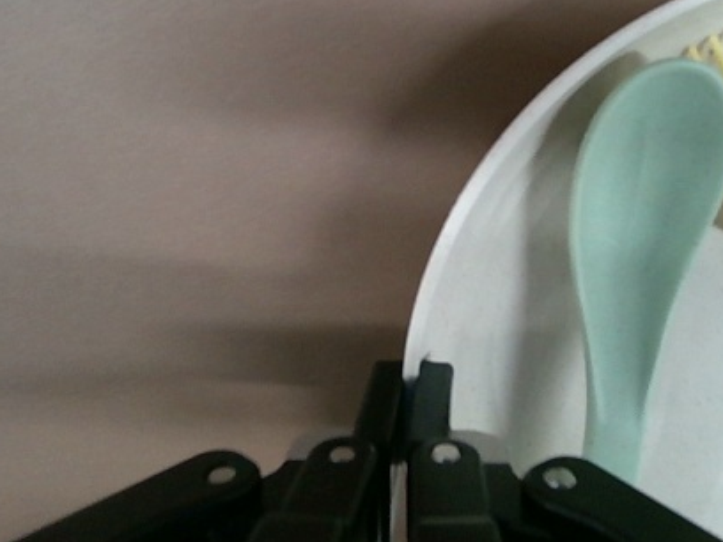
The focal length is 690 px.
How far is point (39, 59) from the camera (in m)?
0.152
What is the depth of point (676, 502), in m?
0.193
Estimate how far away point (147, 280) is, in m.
0.168
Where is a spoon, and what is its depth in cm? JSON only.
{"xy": [654, 163], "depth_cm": 15.0}
